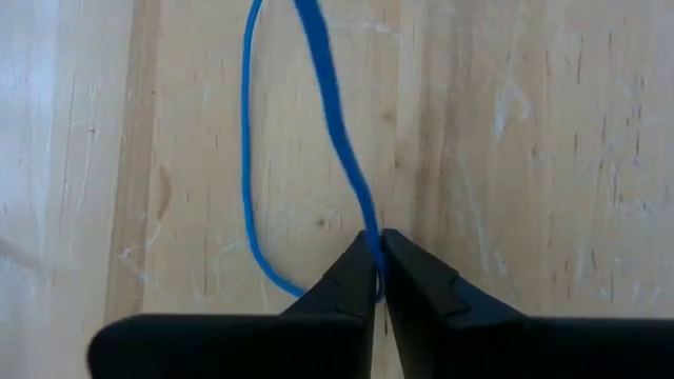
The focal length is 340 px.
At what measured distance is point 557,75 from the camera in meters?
0.100

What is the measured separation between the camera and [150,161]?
127 mm

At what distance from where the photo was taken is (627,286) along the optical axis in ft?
0.320

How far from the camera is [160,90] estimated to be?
0.127 metres

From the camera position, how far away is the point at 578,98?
9.9 centimetres

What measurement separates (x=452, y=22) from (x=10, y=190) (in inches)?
7.10

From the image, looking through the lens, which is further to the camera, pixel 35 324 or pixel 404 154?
pixel 35 324

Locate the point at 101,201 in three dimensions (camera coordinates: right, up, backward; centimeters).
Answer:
(-9.2, -0.3, -13.1)

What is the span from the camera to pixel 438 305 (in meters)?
0.061

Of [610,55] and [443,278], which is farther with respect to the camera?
[610,55]

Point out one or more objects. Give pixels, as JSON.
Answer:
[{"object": "cord", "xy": [371, 244]}]

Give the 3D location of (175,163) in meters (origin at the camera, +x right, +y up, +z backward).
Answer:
(-0.061, 0.011, -0.125)

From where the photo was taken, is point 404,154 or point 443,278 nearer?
point 443,278

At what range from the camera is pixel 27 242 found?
0.136 metres

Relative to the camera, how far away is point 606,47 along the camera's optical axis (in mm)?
98

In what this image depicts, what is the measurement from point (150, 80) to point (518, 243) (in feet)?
0.461

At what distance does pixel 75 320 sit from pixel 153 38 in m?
0.114

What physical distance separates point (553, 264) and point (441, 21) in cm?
8.2
